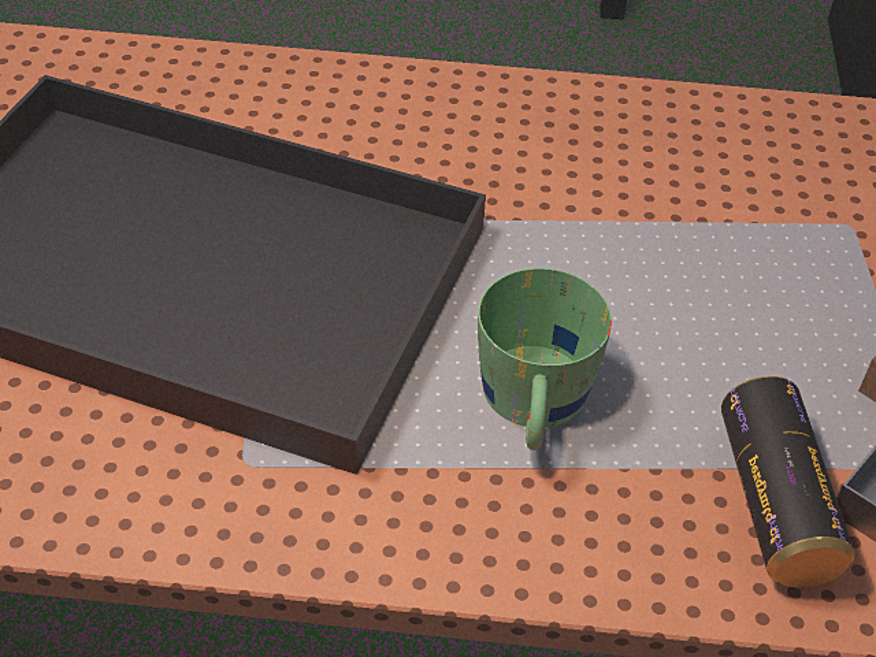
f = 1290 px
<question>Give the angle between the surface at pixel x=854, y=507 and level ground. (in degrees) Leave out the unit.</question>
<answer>90</answer>
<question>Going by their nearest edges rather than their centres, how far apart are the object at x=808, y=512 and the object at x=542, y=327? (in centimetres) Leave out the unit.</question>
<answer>8.5</answer>
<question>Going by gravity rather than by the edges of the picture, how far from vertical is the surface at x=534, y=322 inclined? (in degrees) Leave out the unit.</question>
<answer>7</answer>
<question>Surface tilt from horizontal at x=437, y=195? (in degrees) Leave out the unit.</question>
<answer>90</answer>
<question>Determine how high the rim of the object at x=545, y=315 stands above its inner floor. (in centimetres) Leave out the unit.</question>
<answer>7.1</answer>
